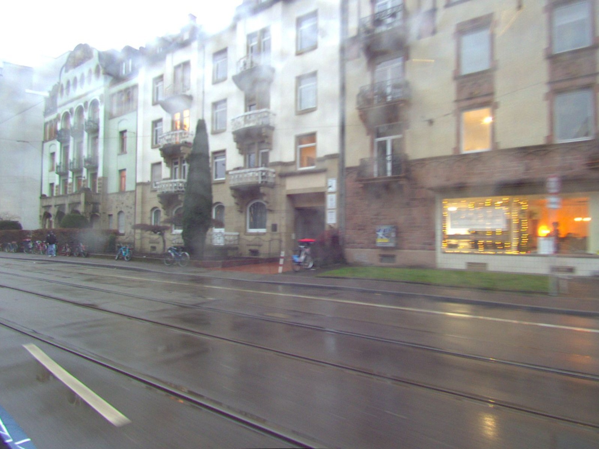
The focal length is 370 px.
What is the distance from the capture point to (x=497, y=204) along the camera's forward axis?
19.1 meters

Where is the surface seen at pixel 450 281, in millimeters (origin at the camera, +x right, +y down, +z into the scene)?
(4712, 1716, 11822)

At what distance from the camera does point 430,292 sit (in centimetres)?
1077

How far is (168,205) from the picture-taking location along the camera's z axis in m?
28.4

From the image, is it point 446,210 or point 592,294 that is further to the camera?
point 446,210

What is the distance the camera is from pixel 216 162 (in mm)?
26611

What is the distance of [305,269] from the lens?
16.4m

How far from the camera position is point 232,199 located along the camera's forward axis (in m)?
25.1

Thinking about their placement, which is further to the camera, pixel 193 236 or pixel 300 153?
pixel 300 153

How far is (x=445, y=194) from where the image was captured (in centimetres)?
1720

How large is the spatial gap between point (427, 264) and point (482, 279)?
5733mm

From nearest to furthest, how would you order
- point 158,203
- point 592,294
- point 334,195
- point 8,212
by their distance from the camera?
1. point 592,294
2. point 334,195
3. point 158,203
4. point 8,212

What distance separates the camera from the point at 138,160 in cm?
3129

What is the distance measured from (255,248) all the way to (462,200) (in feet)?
39.1

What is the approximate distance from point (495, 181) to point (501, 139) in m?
1.85

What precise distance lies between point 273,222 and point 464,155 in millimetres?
10919

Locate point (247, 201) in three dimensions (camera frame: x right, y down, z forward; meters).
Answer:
(-3.33, -1.42, 23.79)

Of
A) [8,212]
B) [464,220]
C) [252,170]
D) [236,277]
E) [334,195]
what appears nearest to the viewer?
[236,277]

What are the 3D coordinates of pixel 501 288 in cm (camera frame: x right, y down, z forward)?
(579, 178, 1089)

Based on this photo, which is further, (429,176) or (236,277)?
(429,176)

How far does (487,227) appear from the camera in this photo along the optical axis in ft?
53.0

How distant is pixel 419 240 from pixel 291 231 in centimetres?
773

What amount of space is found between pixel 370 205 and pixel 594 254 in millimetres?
9105
